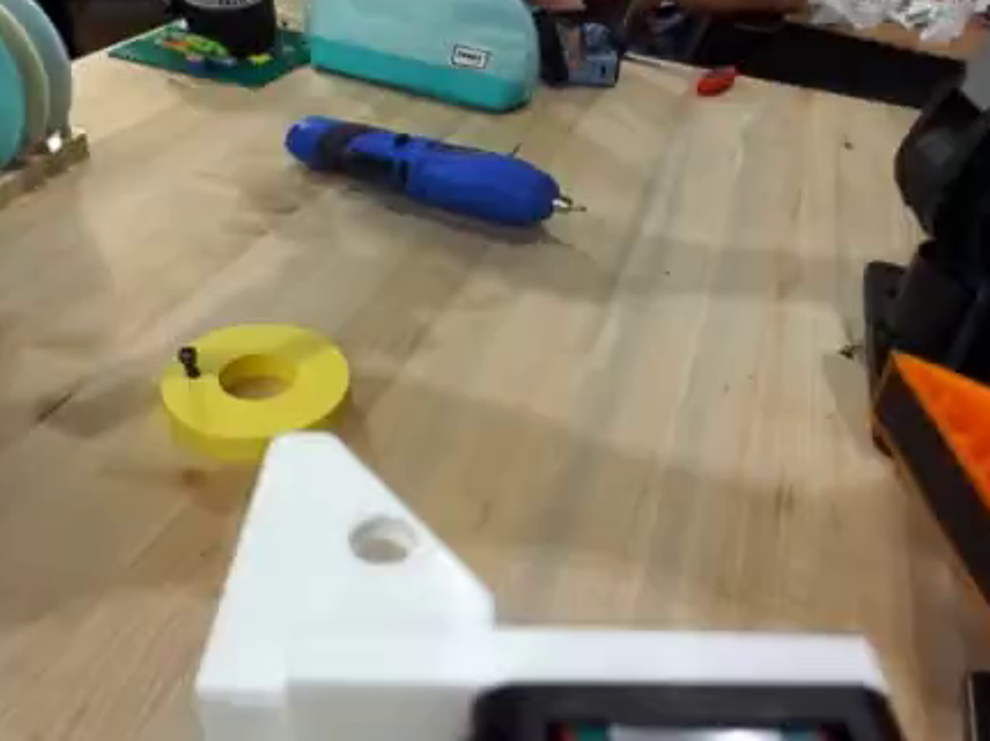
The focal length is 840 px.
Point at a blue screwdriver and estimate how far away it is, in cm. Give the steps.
Position in the image: (427, 166)
Opposite edges: (286, 147), (564, 200)
Size in the image = sqrt((564 - 286)^2 + (200 - 147)^2) = 283 px
Actual size ≈ 21.2 cm
Depth = focal length * actual size / size in the image = 840 * 21.2 / 283 = 62.9 cm
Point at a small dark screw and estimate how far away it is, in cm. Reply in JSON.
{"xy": [187, 364], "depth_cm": 40.1}
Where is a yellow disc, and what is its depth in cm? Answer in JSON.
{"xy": [256, 385], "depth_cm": 42.5}
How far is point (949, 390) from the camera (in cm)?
20.7
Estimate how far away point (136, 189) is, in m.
0.58
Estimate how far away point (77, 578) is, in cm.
32.6
